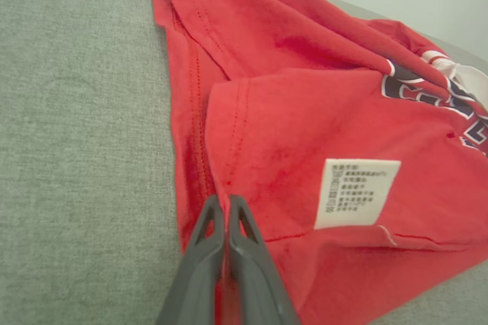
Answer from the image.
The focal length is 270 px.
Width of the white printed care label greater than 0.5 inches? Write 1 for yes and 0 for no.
1

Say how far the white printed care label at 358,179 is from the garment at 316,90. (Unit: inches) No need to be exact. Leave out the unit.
3

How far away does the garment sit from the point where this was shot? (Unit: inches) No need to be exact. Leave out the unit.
6

